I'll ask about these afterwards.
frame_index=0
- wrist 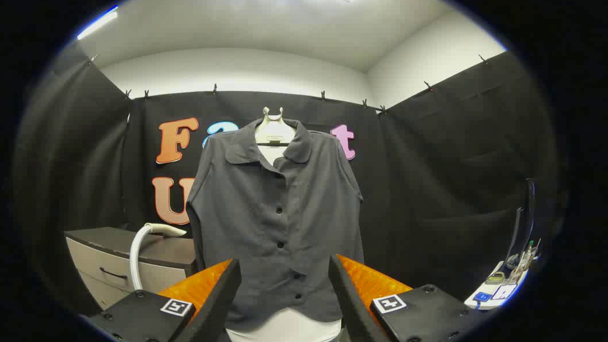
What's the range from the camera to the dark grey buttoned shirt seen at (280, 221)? 17.8 in or so.
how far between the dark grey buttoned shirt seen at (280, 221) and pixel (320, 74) My estimate is 88.8 in.
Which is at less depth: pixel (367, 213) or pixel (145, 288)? Pixel (145, 288) sits closer.
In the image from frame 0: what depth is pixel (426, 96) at Pixel (426, 96) sits about 46.7 in away.
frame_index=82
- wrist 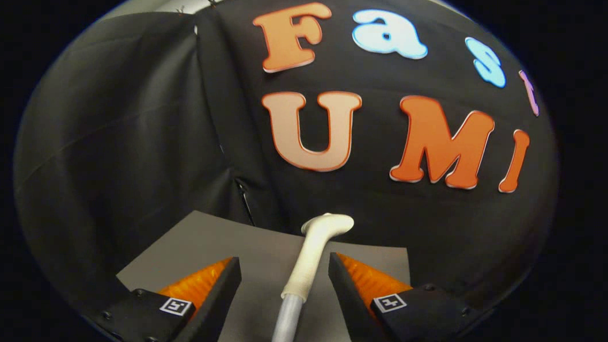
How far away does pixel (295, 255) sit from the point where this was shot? Estimated at 12.6 in.
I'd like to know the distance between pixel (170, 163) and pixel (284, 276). Around 24.4 in, point to point.
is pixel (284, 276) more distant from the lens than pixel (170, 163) no
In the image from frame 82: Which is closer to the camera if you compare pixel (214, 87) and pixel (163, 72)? Looks like pixel (163, 72).
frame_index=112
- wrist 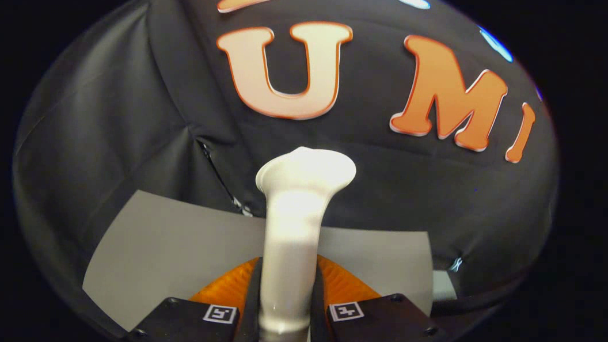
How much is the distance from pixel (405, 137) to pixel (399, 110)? Roughly 3.7 in.
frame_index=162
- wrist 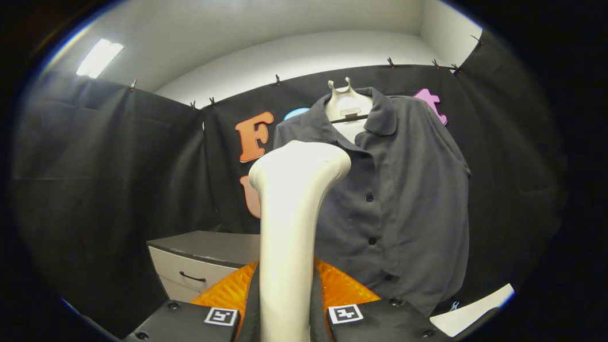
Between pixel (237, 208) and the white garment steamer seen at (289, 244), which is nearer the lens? Looks like the white garment steamer seen at (289, 244).
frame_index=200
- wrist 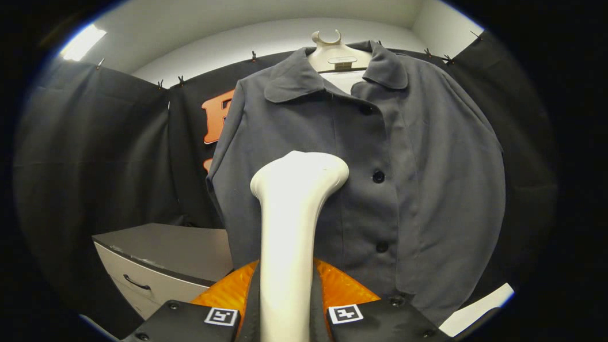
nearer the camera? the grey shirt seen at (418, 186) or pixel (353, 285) Pixel (353, 285) is nearer.
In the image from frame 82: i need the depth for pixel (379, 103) That's 22.3 in.
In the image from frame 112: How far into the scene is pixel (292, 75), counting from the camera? About 18.4 in.
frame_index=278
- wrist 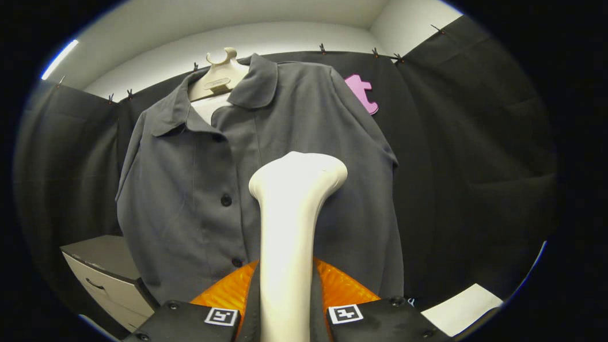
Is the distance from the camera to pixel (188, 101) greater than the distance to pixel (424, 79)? no
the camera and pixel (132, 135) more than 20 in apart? no
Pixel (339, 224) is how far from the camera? It's 8.8 in away.
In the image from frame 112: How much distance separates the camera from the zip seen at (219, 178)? Roughly 31.5 in.
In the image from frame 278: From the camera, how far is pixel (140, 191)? About 9.1 in from the camera.
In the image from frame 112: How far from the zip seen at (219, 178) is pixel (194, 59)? Straight line: 23.6 in.
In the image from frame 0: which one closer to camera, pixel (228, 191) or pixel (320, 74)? That would be pixel (228, 191).
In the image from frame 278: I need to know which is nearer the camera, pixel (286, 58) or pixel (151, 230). Going with pixel (151, 230).
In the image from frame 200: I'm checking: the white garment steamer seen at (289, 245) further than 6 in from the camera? no
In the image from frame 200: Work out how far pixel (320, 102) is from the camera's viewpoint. Estimated at 9.7 in.
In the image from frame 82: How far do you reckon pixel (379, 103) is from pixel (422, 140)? Estimated: 7.9 in.
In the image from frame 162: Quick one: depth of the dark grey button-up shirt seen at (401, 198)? 13.5 in or so.
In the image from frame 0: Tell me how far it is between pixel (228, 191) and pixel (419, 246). They're about 52.0 in apart.
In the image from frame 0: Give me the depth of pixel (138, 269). About 11.1 in.
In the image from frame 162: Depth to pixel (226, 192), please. Around 50.8 in.
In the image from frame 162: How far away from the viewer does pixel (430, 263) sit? Maybe 11.0 in.
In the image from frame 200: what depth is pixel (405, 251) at 8.0 in from the camera.
